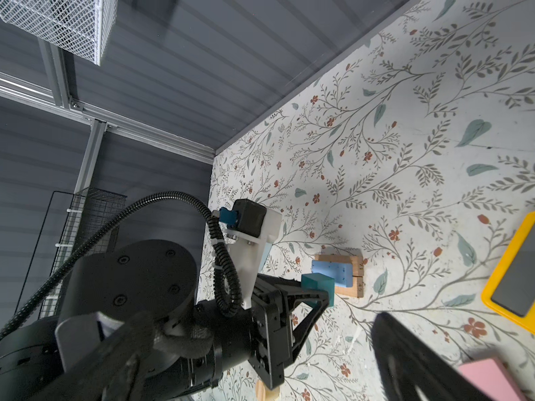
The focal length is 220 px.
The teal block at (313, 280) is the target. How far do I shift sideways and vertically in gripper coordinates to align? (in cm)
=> 6.2 cm to the right, 11.5 cm down.
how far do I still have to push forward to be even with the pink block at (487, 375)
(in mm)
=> 42 mm.
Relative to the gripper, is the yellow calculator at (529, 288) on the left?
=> No.
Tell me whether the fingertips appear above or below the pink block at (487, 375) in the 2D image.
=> Above.
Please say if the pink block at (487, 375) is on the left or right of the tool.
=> Right.
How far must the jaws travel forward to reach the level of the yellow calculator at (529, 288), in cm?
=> 6.4 cm.
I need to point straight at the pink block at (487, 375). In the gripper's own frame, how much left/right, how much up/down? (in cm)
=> 19.0 cm to the right, 12.3 cm down.
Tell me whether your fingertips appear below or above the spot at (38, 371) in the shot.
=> Above.
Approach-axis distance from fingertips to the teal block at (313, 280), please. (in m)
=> 0.132 m.
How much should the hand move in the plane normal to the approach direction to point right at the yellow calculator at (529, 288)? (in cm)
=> 21.4 cm to the right, 5.4 cm down.
